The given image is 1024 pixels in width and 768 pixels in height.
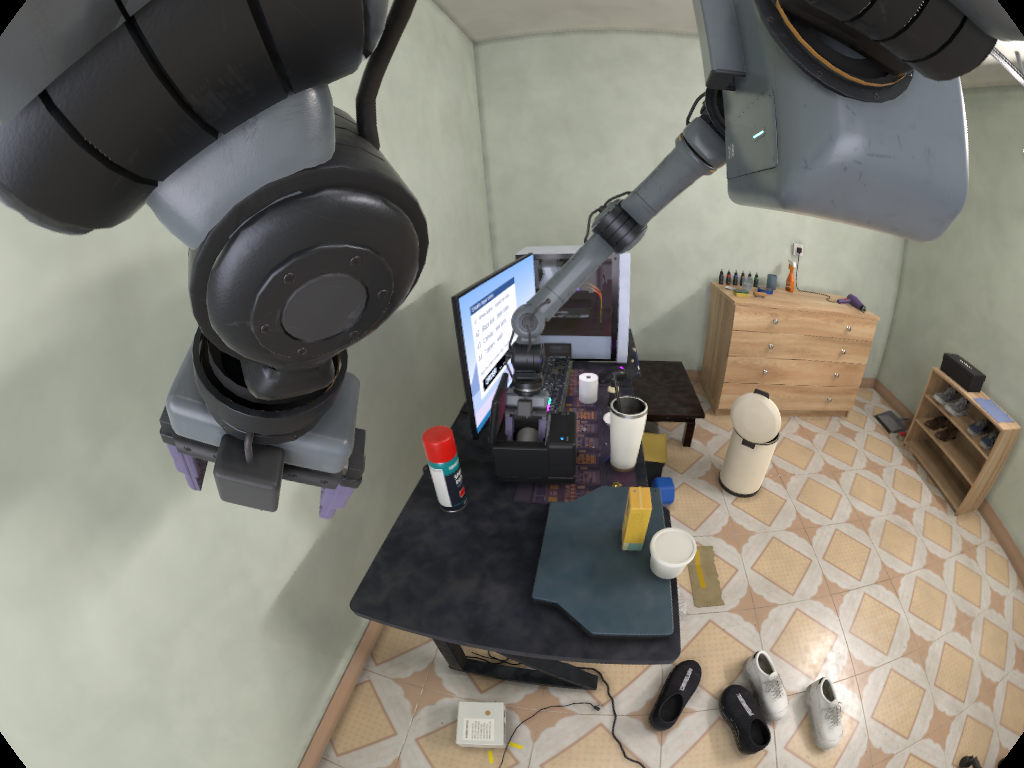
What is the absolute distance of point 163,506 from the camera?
1.483 feet

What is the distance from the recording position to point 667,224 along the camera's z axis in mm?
2200

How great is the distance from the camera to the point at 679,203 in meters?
2.112

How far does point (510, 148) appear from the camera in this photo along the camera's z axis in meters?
2.170

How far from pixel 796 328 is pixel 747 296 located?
15.23 inches

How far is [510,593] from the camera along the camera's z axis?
0.606 meters

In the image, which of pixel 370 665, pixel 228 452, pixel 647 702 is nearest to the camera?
pixel 228 452

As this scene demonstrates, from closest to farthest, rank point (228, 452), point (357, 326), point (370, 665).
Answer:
point (357, 326) < point (228, 452) < point (370, 665)

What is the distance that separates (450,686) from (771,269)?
3.015m

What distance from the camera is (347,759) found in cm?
67.3

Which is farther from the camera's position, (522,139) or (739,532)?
(522,139)

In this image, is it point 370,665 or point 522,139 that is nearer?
point 370,665

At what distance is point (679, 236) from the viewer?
2218 mm

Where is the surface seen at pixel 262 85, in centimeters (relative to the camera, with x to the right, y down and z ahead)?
(-4.3, -5.1, 3.9)

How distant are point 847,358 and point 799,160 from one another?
261.8 cm

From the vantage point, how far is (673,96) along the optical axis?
5.778 feet

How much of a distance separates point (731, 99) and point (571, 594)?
76.3 cm

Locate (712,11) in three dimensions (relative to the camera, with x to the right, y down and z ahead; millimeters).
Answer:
(196, -364, 193)

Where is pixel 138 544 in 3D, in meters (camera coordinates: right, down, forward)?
(-0.667, 0.287, 0.379)

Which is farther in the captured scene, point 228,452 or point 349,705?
point 349,705

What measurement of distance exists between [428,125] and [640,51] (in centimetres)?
157.8

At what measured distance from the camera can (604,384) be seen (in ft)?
4.164

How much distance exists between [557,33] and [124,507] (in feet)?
9.929
